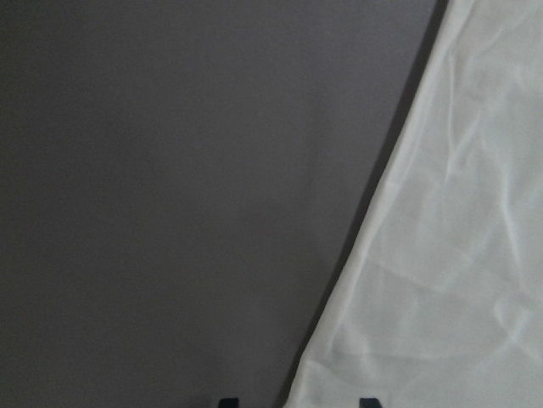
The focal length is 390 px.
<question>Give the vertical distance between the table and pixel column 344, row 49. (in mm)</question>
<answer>0 mm</answer>
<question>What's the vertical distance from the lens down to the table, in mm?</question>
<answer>149 mm</answer>
